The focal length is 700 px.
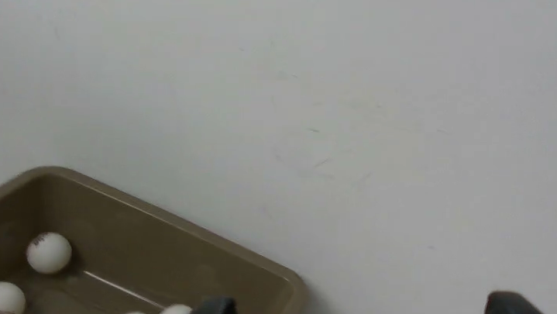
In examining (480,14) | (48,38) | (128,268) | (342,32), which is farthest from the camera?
(128,268)

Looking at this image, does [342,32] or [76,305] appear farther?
[76,305]

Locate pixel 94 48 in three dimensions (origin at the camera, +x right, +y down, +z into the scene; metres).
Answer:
(-0.161, -0.096, 0.639)

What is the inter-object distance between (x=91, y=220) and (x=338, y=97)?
0.29 m

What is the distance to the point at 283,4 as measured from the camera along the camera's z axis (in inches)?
21.57

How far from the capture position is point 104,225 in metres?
0.71

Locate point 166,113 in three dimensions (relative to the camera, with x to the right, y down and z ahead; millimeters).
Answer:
(-100, -39, 646)

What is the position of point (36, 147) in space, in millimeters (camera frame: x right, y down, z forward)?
(-242, -9, 732)

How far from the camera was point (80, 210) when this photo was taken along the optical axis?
714mm

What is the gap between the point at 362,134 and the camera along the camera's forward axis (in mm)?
579

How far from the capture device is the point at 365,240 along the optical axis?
634mm

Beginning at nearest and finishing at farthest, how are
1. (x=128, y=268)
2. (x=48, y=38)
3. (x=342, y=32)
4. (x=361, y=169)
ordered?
(x=342, y=32) → (x=361, y=169) → (x=48, y=38) → (x=128, y=268)

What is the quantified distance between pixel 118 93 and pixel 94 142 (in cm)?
6.8

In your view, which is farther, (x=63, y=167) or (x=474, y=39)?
(x=63, y=167)

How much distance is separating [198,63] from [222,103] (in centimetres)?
4.0

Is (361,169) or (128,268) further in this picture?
(128,268)

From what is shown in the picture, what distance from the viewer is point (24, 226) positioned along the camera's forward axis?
69.9 centimetres

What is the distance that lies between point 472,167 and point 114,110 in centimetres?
33.1

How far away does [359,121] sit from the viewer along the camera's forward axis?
57.5 centimetres

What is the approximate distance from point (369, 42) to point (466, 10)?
0.08m

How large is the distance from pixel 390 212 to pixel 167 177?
219 mm

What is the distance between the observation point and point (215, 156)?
2.131 feet

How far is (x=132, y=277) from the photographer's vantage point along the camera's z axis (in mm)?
722
